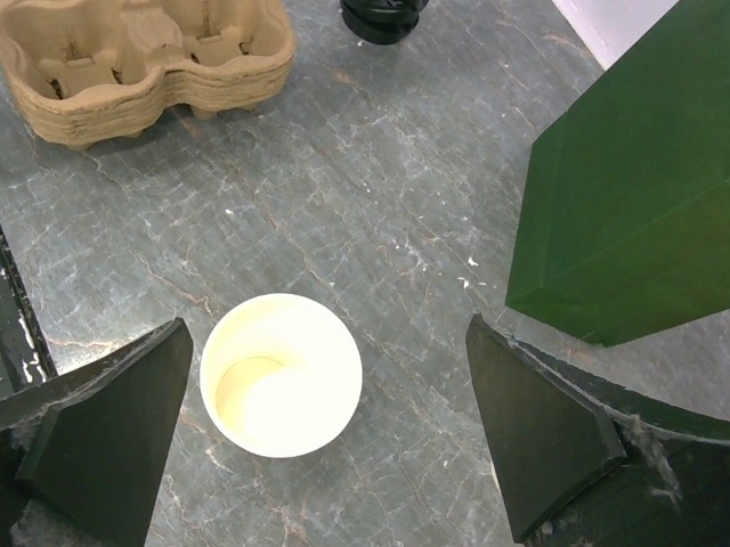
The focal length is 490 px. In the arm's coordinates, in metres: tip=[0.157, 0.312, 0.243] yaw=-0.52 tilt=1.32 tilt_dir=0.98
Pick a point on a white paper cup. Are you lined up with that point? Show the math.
White paper cup: pixel (280, 356)
Where the gripper would land, going straight down: (243, 425)
Gap right in the image ≈ 0.022 m
Gap up in the image ≈ 0.048 m
Image right, in the arm's axes = (cos(yaw), sin(yaw)) = (cos(-0.52), sin(-0.52)) = (0.868, -0.497)
Image up, in the arm's axes = (-sin(yaw), cos(yaw)) = (0.497, 0.868)
Move = gap right · image right + gap up · image up = 0.022 · (0.868, -0.497) + 0.048 · (0.497, 0.868) = (0.043, 0.031) m
Goal = tip + move = (0.157, 0.312) + (0.043, 0.031) = (0.200, 0.343) m
Distance to move = √(0.043² + 0.031²) = 0.053 m
Lined up (within 0.02 m)? 0.053 ≥ 0.02, so no
